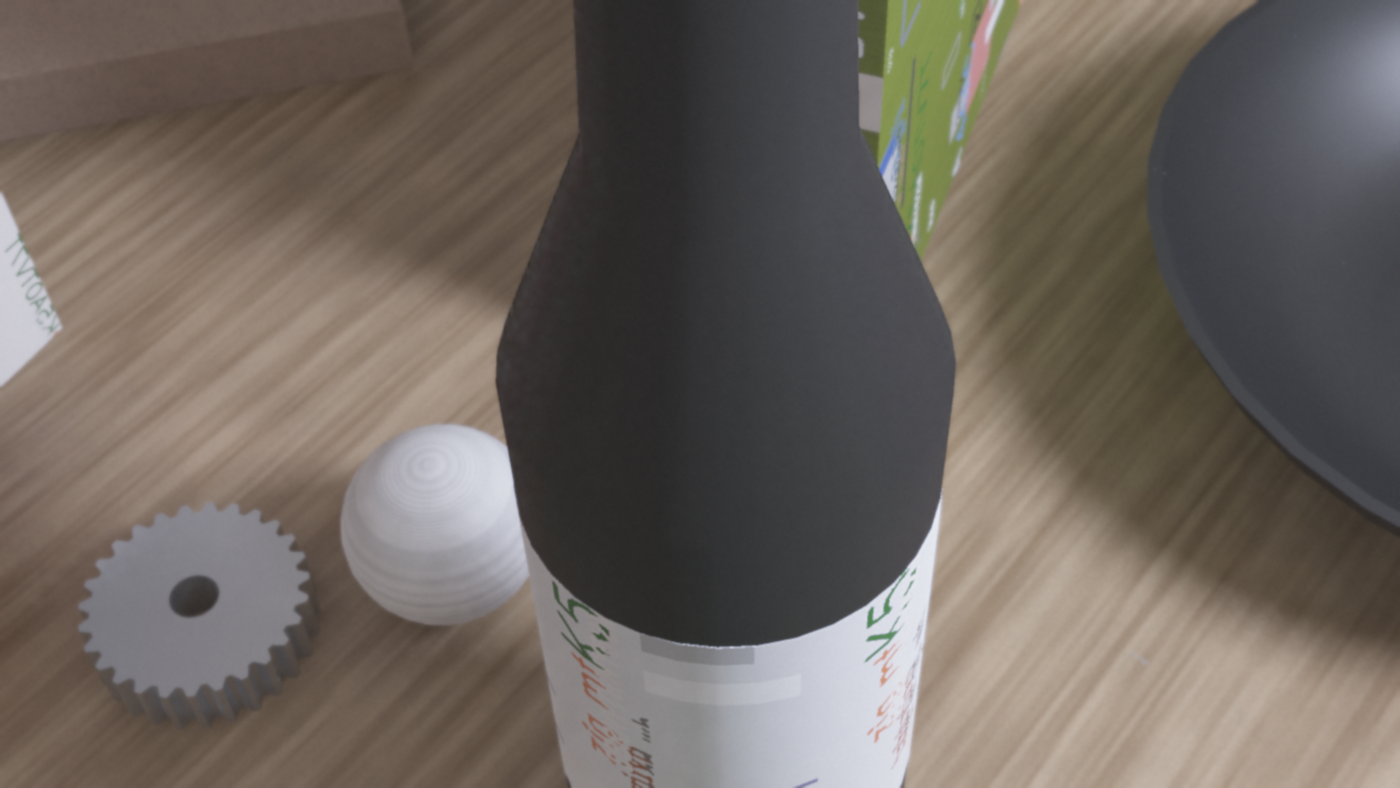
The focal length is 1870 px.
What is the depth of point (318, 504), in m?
0.401
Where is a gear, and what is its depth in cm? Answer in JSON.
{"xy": [213, 645], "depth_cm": 36.5}
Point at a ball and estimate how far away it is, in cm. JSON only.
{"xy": [435, 525], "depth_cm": 35.3}
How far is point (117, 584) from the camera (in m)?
0.374
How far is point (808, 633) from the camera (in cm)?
24.4
